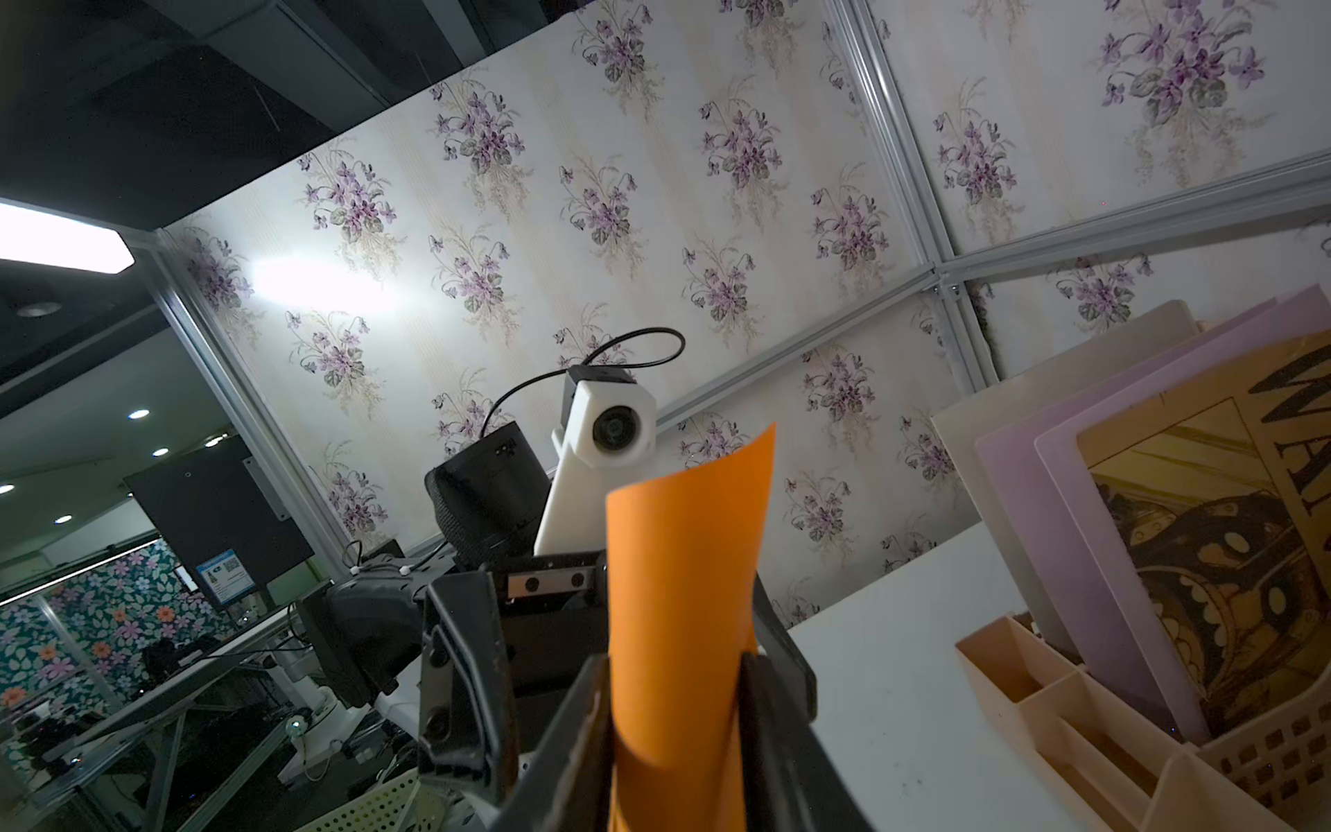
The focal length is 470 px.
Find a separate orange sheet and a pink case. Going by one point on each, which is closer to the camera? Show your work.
Separate orange sheet: pixel (686, 521), depth ≈ 7.9 cm
Pink case: pixel (1083, 500), depth ≈ 34.0 cm
Depths: 7.9 < 34.0
Closer: separate orange sheet
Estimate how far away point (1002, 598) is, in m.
0.622
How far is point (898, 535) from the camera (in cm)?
82.3
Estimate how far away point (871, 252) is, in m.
0.760
